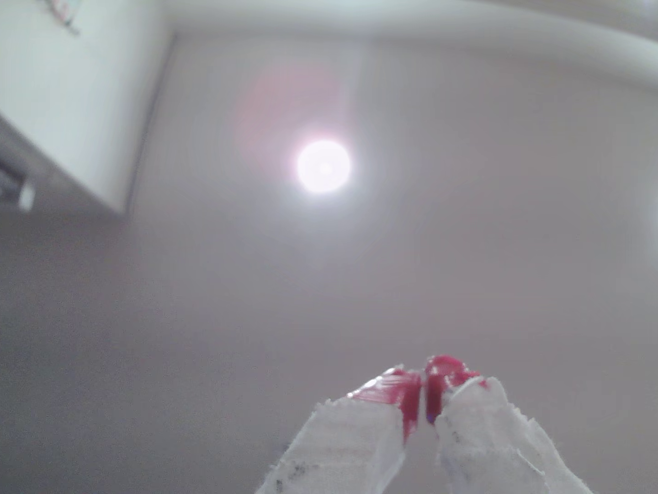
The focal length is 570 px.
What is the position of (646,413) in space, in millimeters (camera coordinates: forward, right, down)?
(524, 355, 189)

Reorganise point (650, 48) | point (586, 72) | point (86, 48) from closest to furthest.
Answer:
point (86, 48), point (650, 48), point (586, 72)

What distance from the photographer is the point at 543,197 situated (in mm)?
576

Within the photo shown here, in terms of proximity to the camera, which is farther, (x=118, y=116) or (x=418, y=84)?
(x=418, y=84)

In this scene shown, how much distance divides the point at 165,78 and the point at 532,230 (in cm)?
46.1

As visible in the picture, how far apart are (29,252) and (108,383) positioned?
0.643 ft

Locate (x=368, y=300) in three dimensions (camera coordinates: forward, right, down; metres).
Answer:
(0.567, 0.039, 0.054)

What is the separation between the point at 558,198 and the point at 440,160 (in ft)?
0.450

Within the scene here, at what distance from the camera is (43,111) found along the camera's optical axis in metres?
0.418

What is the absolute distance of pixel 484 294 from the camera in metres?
0.561

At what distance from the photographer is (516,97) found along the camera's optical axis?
59.9 cm

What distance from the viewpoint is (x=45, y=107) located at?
16.53 inches

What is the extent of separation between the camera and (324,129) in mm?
603

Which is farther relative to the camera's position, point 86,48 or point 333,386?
point 333,386

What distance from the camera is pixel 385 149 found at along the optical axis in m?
0.594

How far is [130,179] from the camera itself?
605 mm

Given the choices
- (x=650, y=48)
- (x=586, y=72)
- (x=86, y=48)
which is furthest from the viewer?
(x=586, y=72)

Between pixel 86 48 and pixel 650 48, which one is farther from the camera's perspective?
pixel 650 48

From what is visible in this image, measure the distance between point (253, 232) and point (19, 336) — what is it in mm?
336

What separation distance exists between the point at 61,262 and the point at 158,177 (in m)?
0.160

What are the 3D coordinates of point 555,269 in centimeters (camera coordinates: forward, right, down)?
(56.1, 23.9, 2.3)

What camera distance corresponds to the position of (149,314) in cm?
58.0

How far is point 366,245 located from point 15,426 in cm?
50.3
